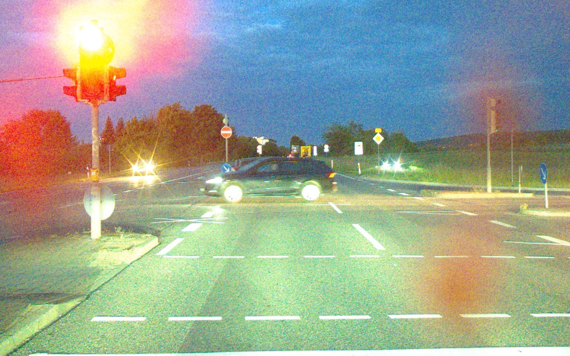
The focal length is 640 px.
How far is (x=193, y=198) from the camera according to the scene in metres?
23.6

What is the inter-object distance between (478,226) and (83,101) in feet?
29.6

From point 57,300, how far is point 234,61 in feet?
95.7

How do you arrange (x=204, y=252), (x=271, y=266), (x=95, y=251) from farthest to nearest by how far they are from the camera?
(x=204, y=252) > (x=95, y=251) > (x=271, y=266)

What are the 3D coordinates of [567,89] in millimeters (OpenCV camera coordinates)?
(7988, -2383, 18004)

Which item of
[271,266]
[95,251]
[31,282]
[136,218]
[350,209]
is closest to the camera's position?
[31,282]

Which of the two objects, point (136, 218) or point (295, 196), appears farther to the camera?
point (295, 196)

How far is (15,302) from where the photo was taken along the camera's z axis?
6277mm

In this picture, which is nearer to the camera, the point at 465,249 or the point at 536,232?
the point at 465,249

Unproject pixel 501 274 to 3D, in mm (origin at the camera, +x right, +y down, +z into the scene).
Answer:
(2853, 1207, 8448)

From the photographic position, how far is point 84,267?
8.83 metres

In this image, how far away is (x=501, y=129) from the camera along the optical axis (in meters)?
25.6

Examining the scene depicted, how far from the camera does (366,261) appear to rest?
30.6ft

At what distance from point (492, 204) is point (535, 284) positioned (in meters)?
13.7

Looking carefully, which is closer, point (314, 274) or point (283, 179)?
point (314, 274)

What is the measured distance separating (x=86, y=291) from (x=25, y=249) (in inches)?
120

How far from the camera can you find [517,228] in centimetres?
1407

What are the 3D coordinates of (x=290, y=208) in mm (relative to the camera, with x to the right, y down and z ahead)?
(167, 865, 18900)

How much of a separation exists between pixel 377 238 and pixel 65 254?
5.54 metres

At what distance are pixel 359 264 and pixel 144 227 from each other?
20.4 ft

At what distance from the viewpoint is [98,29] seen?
10141 millimetres

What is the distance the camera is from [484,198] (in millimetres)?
24344

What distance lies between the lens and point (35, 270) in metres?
8.49
